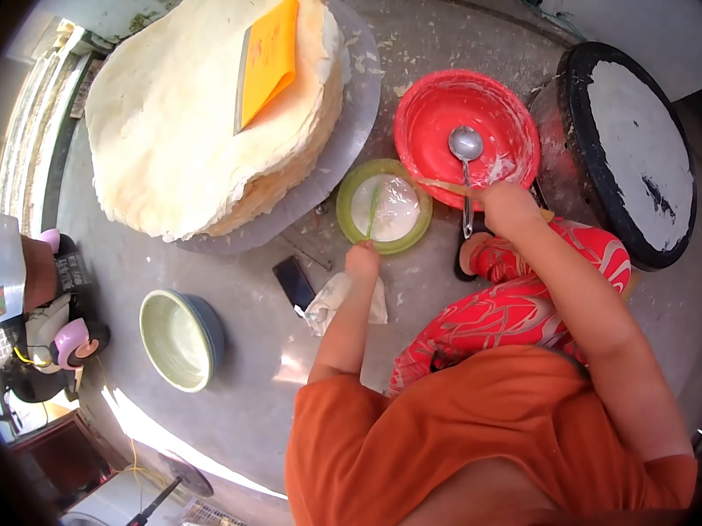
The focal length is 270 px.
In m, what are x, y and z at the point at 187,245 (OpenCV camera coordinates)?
(-0.318, -0.029, 0.453)

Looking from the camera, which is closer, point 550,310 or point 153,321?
point 550,310

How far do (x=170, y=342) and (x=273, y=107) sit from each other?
34.91 inches

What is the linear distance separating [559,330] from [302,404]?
353 millimetres

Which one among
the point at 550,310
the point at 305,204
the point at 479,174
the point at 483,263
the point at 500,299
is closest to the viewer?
the point at 550,310

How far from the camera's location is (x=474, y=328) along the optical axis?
366mm

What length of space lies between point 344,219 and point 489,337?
0.43m

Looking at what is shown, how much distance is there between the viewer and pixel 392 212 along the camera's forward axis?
665 millimetres

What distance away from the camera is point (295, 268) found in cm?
74.3

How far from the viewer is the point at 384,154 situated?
0.69m

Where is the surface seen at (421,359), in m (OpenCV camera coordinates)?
(0.110, 0.155, 0.398)

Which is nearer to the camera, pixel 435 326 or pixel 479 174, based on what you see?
pixel 435 326

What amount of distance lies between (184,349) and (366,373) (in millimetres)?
647

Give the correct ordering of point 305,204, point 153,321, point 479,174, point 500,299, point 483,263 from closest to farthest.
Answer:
point 500,299 → point 305,204 → point 483,263 → point 479,174 → point 153,321

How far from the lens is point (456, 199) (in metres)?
0.55

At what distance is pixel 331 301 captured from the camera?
695 millimetres

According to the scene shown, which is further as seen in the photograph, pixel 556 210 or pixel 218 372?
pixel 218 372

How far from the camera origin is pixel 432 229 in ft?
2.26

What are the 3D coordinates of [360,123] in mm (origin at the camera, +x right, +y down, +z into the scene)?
(13, -224, 393)

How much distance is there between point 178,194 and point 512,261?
0.54m

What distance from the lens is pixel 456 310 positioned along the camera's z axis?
0.42 meters

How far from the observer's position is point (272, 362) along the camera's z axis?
2.584 ft

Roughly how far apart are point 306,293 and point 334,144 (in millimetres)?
435
